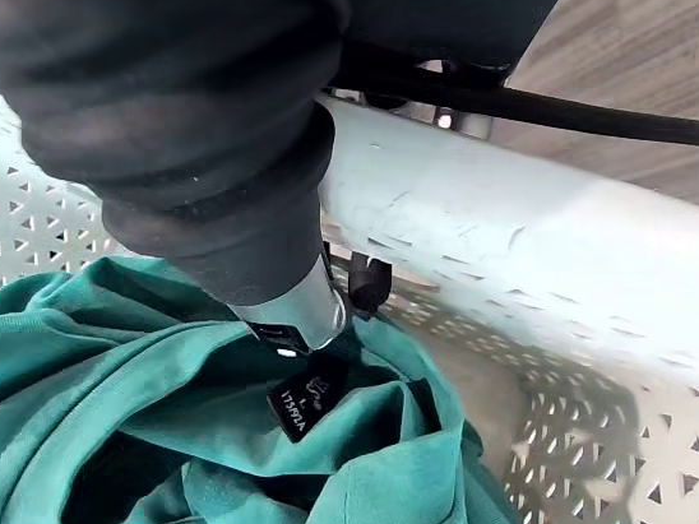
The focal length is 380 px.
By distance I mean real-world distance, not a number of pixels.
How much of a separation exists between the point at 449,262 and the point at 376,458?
5.6 centimetres

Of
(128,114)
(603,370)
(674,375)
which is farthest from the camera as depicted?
(603,370)

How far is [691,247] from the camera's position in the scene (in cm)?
8.5

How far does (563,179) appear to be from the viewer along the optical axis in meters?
0.076

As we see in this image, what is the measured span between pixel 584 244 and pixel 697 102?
2.362 feet

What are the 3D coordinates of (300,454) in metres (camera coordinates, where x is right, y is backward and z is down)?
(-0.015, -0.117, 0.060)

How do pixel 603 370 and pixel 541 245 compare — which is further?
pixel 603 370

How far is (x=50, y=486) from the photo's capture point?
0.312ft

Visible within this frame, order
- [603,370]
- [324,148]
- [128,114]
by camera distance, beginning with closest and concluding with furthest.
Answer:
[128,114], [324,148], [603,370]

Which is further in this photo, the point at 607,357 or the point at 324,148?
the point at 607,357

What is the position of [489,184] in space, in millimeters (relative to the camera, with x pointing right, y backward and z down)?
(27, -76, -15)

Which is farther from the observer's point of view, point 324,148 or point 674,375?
point 674,375

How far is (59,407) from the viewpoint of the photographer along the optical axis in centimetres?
9.6

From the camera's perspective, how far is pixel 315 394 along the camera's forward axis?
0.124 metres

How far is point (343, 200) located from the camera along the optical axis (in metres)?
0.094

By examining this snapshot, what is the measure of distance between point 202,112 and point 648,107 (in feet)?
2.658

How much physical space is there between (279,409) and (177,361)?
37mm

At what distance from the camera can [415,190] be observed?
86mm

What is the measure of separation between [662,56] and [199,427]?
0.848 meters

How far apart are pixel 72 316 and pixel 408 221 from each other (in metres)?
0.126

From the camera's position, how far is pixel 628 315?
0.303 feet

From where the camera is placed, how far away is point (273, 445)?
0.121 metres

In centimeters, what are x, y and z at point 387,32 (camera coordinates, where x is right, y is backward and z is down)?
(0.7, -7.5, -4.4)
